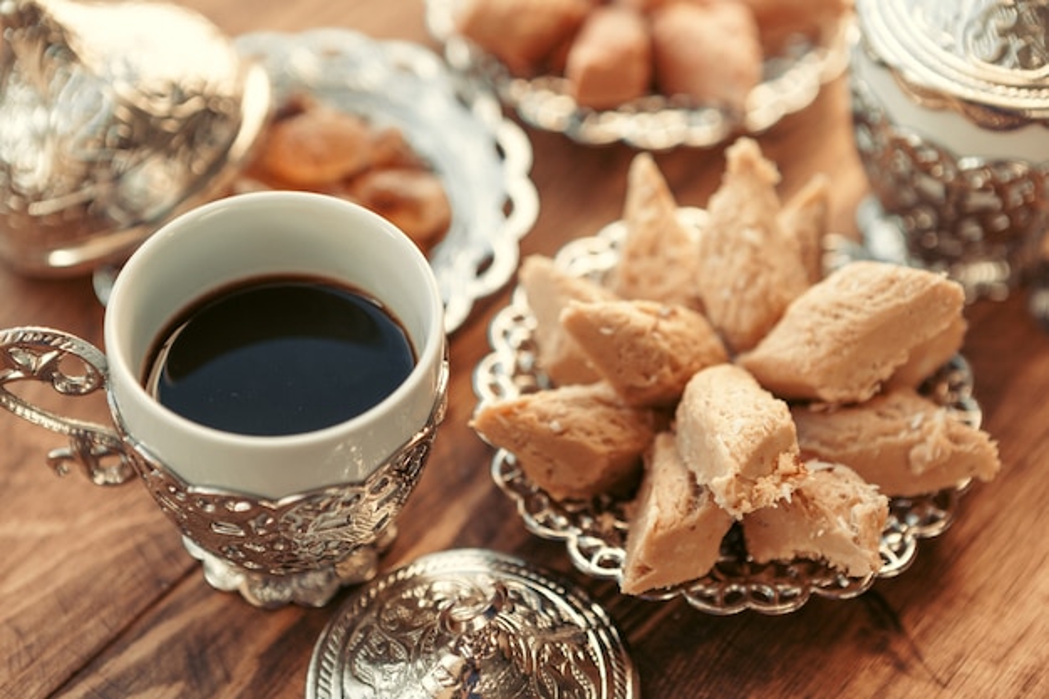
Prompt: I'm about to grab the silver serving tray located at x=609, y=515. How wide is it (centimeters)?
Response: About 9.6 centimeters.

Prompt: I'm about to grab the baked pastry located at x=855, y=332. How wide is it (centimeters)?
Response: About 2.5 centimeters.

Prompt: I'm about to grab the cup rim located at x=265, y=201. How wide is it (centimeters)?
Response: About 6.3 centimeters.

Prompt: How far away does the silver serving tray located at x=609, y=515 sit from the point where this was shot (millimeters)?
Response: About 409 millimeters.

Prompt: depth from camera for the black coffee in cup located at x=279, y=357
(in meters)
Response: About 0.387 meters.

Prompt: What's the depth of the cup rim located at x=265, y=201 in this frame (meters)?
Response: About 0.386 meters.

